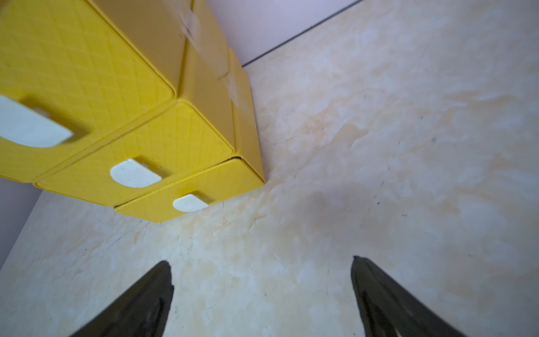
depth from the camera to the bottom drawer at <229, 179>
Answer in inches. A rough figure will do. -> 9 inches.
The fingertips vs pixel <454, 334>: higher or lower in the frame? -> The fingertips are higher in the frame.
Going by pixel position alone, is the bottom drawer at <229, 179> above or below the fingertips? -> In the picture, the bottom drawer at <229, 179> is above the fingertips.
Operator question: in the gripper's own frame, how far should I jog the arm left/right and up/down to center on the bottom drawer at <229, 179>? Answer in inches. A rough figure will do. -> 2 inches left, 1 inch down.
